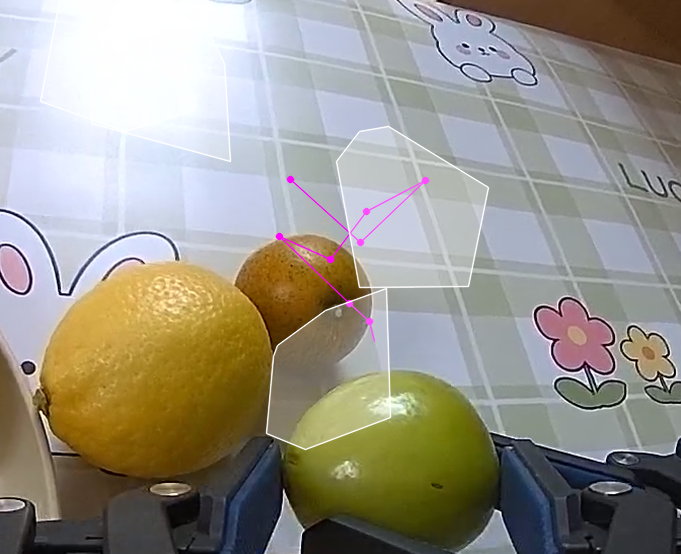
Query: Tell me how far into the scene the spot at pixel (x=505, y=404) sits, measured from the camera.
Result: Somewhere near 27 cm.
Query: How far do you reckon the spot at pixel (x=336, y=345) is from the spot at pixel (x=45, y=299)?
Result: Around 9 cm, point to point.
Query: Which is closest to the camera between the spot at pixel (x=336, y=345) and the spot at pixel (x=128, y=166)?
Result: The spot at pixel (x=336, y=345) is nearer.
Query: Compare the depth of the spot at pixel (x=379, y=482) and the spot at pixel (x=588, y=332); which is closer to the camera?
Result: Closer: the spot at pixel (x=379, y=482)
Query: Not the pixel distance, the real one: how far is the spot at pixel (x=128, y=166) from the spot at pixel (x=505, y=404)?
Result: Straight line: 16 cm.
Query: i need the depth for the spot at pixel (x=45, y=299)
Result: Depth: 23 cm.
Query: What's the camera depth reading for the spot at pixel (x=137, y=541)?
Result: Roughly 9 cm.
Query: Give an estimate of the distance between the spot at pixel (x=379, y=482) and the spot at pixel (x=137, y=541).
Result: The distance is about 7 cm.
